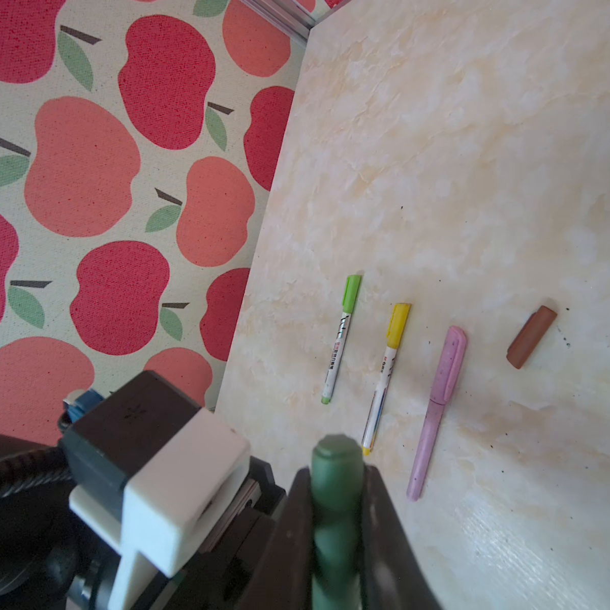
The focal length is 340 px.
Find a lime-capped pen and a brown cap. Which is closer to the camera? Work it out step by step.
Lime-capped pen: at (341, 338), depth ≈ 38.3 cm
Brown cap: at (531, 336), depth ≈ 22.6 cm
Compare the depths: 22.6 < 38.3
Closer to the camera: brown cap
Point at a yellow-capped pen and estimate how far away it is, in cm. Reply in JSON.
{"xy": [387, 375], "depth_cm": 32.2}
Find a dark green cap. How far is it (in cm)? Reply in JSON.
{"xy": [336, 510], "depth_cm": 7.6}
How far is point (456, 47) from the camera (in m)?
0.331
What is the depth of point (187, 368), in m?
0.660
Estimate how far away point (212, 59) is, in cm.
58.3
